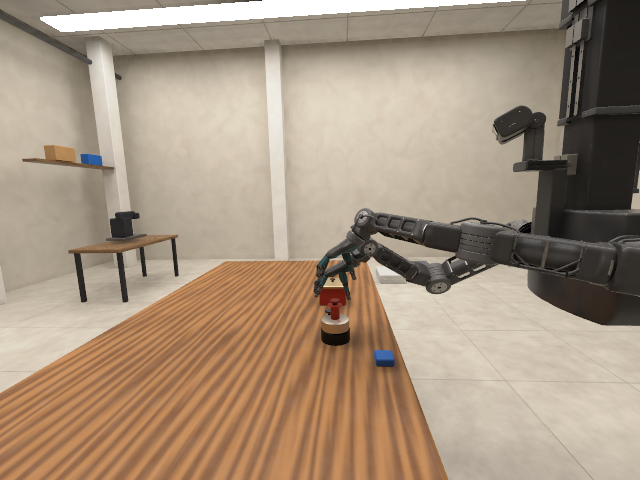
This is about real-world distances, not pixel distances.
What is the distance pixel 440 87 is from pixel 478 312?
443.9 centimetres

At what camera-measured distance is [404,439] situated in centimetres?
67.0

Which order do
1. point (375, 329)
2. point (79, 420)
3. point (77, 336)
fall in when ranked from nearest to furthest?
point (79, 420) < point (375, 329) < point (77, 336)

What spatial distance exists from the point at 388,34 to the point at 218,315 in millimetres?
6073

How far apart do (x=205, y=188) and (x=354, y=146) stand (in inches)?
126.40

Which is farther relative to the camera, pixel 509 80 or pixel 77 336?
pixel 509 80

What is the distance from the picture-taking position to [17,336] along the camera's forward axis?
304.6 centimetres

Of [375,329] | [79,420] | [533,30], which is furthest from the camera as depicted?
[533,30]

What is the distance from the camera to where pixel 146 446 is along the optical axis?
66.9 cm

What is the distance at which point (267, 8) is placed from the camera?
4.581 m

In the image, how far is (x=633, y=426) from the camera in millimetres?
1707

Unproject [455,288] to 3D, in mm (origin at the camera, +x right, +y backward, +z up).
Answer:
(1884, -4194, -674)

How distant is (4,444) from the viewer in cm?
68.4

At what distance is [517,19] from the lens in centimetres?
514.0

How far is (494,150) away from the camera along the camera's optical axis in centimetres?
584.1

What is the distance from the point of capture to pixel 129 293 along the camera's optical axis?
14.240 feet

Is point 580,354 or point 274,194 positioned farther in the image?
point 274,194

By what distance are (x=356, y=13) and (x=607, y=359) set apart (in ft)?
17.953

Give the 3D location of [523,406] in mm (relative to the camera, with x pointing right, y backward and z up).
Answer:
(1272, -1885, -1040)

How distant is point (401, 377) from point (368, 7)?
5.466 m

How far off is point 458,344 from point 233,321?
2.165 metres

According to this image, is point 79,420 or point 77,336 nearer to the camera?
point 79,420

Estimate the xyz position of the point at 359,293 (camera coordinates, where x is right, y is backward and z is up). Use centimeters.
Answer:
(21.6, -165.3, -29.3)
